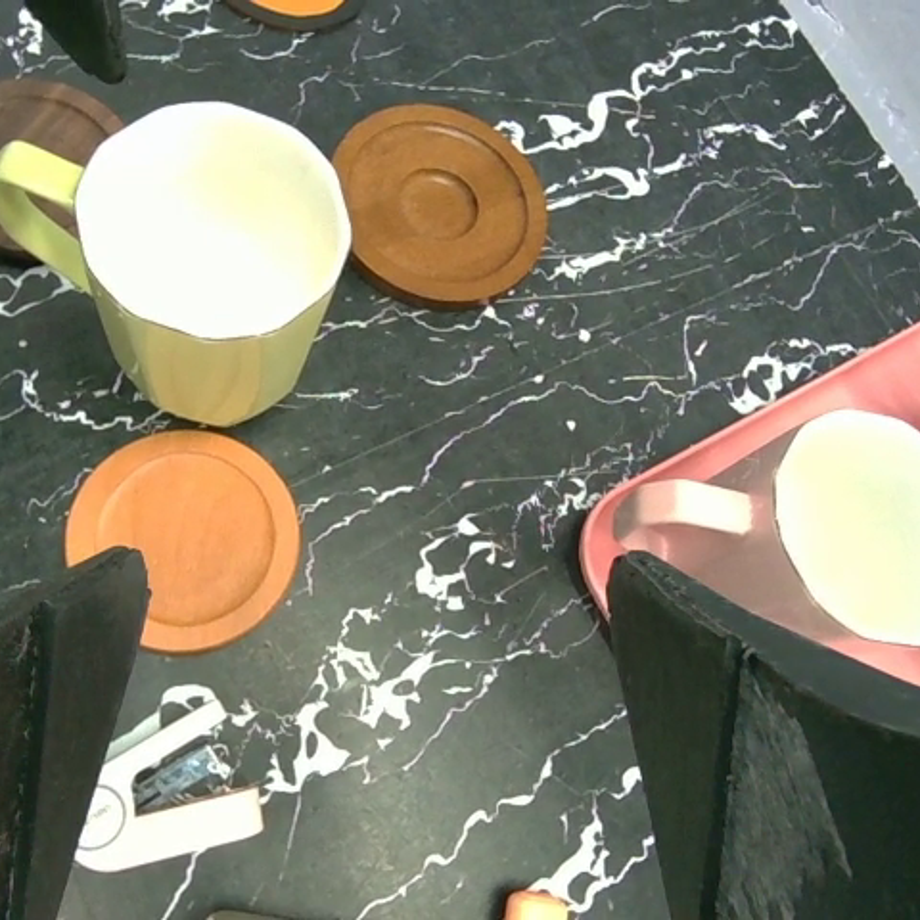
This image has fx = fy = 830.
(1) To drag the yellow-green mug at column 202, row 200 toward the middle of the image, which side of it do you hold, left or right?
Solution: Right
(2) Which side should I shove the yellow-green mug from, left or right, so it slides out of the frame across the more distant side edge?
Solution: Left
